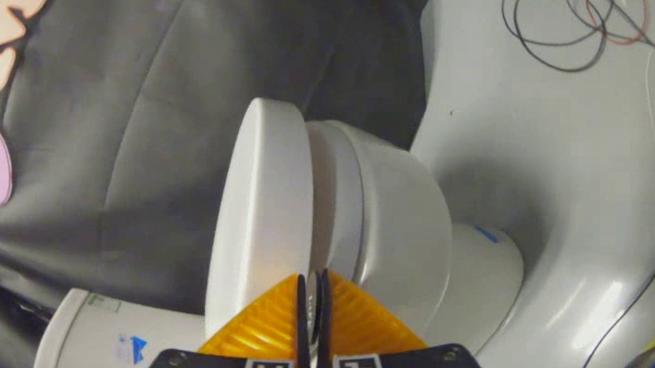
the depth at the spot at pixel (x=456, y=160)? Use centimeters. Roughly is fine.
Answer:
About 66 cm
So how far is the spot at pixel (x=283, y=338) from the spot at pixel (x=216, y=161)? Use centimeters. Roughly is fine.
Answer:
About 65 cm
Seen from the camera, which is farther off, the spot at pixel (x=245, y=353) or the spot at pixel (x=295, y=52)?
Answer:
The spot at pixel (x=295, y=52)
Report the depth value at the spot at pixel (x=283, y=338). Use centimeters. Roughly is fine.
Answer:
About 9 cm
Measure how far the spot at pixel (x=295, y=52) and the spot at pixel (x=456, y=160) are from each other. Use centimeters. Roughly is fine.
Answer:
About 48 cm
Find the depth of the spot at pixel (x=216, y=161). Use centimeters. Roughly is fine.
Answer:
About 68 cm
